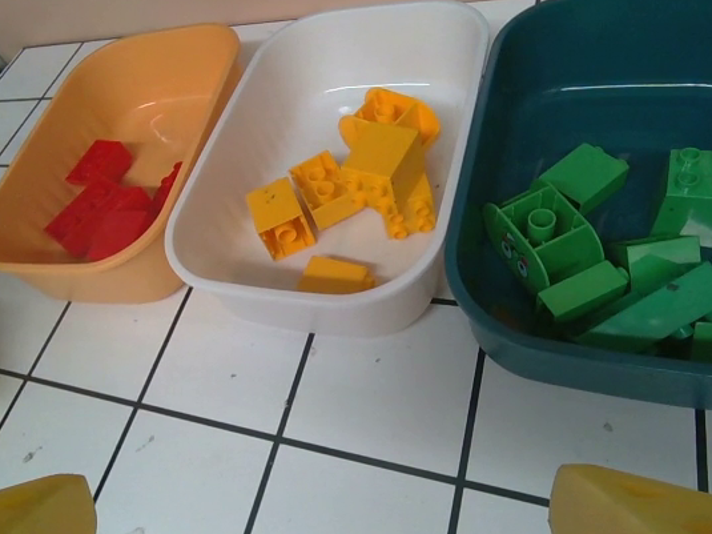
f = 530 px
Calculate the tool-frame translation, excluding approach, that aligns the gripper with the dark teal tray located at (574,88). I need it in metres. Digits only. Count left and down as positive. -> [-0.18, -0.05]
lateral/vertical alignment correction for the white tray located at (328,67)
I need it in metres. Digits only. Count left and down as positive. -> [-0.01, -0.06]
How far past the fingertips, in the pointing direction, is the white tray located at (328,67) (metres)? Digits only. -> 0.38
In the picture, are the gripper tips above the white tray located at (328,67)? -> no
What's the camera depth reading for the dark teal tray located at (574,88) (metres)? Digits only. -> 0.35
